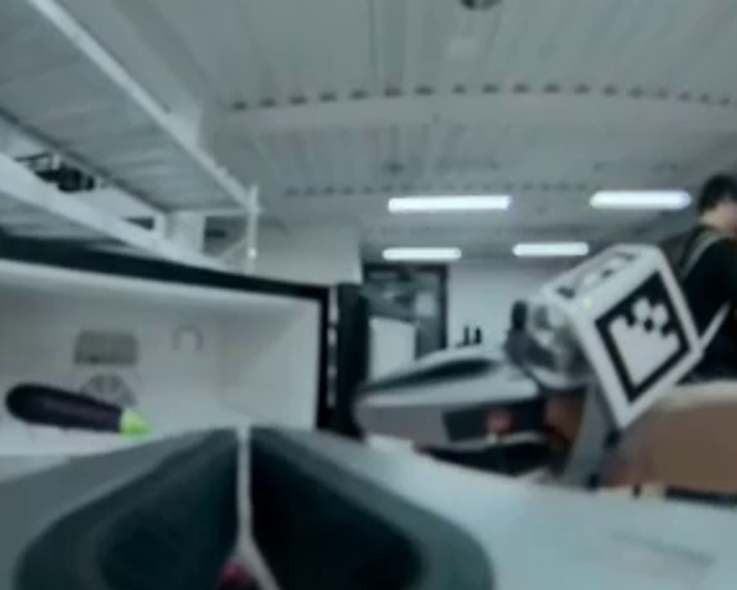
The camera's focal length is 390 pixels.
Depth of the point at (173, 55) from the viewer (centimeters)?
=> 180 centimeters or so.
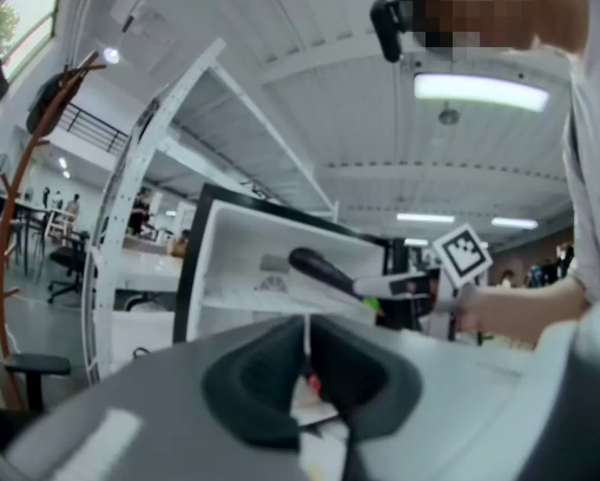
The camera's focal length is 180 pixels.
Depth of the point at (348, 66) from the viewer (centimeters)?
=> 112 centimeters or so.
